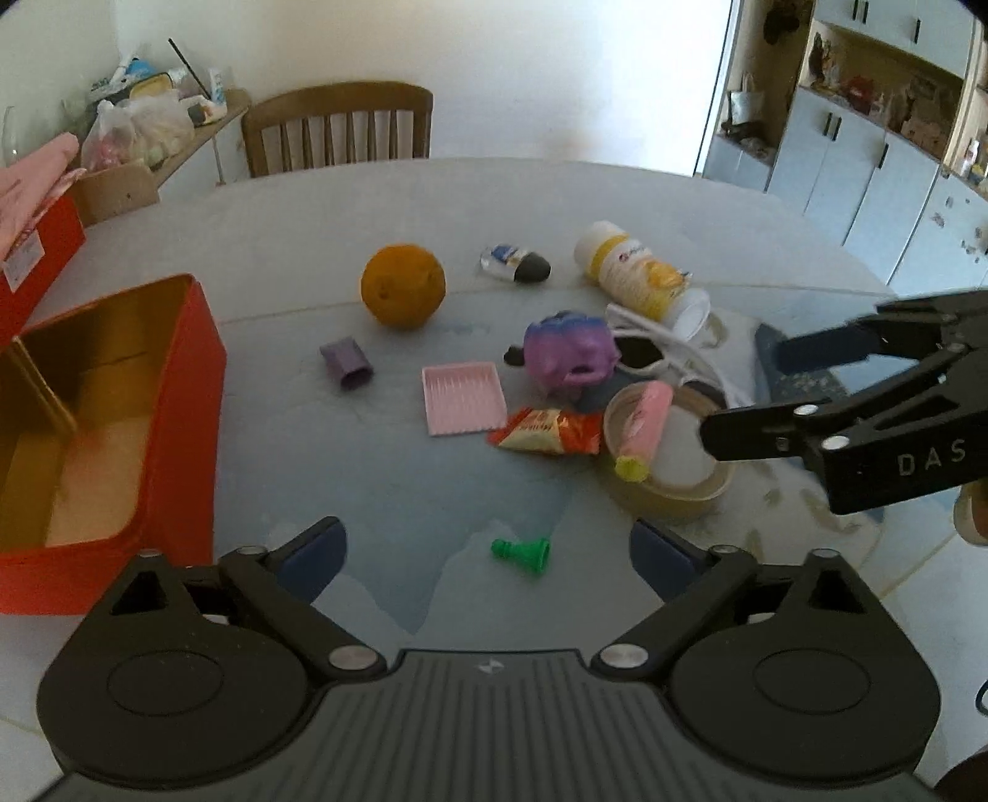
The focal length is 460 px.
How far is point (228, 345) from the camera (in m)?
0.278
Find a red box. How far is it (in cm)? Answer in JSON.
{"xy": [131, 366], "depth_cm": 25.3}
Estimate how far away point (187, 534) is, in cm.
16.5
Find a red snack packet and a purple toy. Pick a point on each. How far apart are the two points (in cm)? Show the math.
Red snack packet: at (533, 430), depth ~ 22.9 cm
Purple toy: at (571, 349), depth ~ 23.1 cm
Difference in the image plane ~ 4.5 cm
Depth difference = 23.1 - 22.9 = 0.2 cm
Distance = sqrt(difference in the image plane**2 + depth difference**2) = sqrt(4.5**2 + 0.2**2) = 4.5 cm
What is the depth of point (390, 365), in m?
0.273
